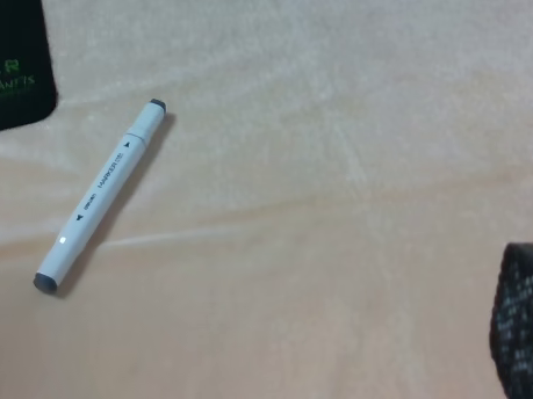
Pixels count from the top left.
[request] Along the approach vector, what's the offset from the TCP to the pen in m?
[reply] Roughly 0.277 metres
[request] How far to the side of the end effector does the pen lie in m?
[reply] 0.059 metres left
